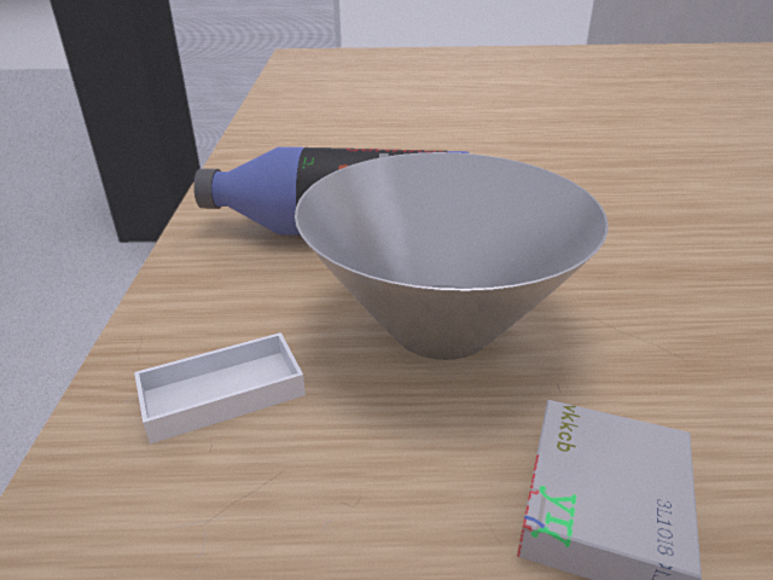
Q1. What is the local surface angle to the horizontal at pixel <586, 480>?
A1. 0°

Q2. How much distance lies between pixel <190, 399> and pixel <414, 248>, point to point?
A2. 16.2 centimeters

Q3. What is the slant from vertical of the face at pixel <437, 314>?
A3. 32°

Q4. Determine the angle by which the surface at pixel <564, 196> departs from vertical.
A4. 29°

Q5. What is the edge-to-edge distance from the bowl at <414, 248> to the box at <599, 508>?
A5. 4.1 centimeters

